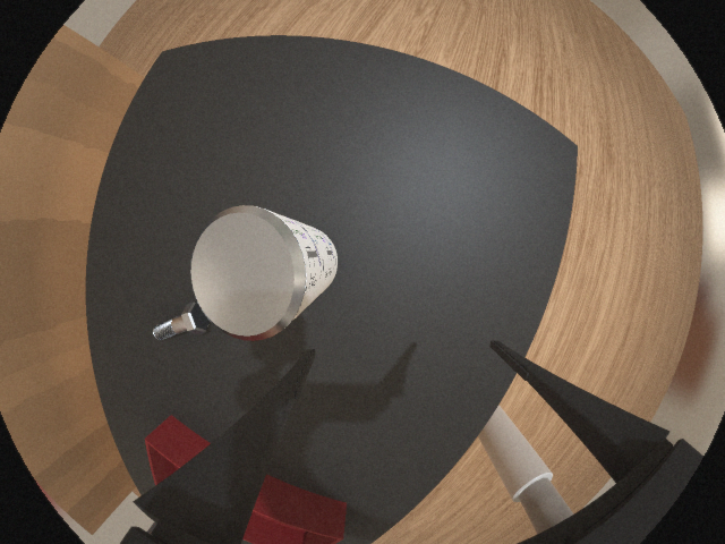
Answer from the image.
How far is the bolt at (179,324) from me, looking through this camera? Give it in cm. Leave out the unit.
20.6

Find the depth of the surface at (393,172). Give it in cm. Leave out the unit.
21.2

What's the range from the camera to the bin at (270,500)? Give it in cm. Leave out the unit.
21.1

closer one? the surface at (424,312) / the can at (258,271)
can at (258,271)

What's the depth to the surface at (331,340)? Give it in cm. Leave out the unit.
22.9

Length of the straight line joining the can at (258,271) and the bin at (270,500)? Give it in cm. Leave out the unit.
34.6

Taking depth into account, what's the distance between the bolt at (179,324) and the surface at (128,252)? Give it in cm. Leave out the unit.
15.8

what is distance of the surface at (465,195) to the camera
Give it in cm. Leave out the unit.
21.2

